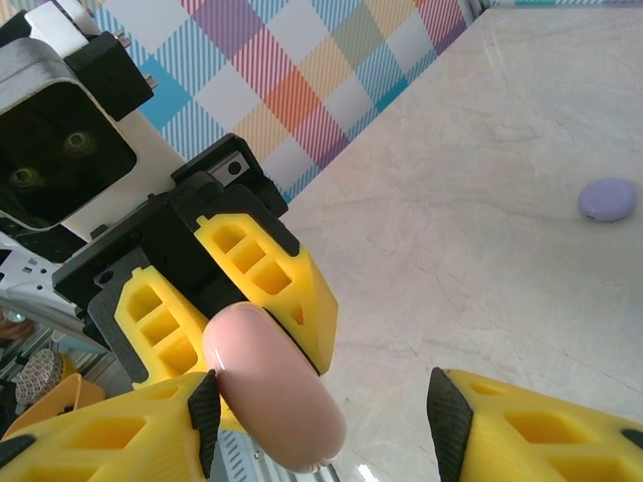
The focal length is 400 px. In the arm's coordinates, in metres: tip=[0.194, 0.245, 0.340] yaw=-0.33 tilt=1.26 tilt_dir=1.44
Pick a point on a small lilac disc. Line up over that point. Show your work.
Small lilac disc: pixel (608, 199)
Spot straight below the gripper: (334, 398)
Offset right in the picture ≈ 0.157 m
Offset up in the picture ≈ 0.266 m
Picture right, in the arm's axes = (cos(yaw), sin(yaw)) = (cos(-0.33), sin(-0.33)) = (0.946, -0.324)
Picture up, in the arm's axes = (-sin(yaw), cos(yaw)) = (0.324, 0.946)
Move = offset right · picture right + offset up · picture up = 0.157 · (0.946, -0.324) + 0.266 · (0.324, 0.946) = (0.235, 0.201) m
Target = tip + move = (0.194, 0.245) + (0.235, 0.201) = (0.429, 0.446) m
Length of the move = √(0.235² + 0.201²) = 0.309 m
Already lined up (within 0.02 m)? 0.309 ≥ 0.02, so no
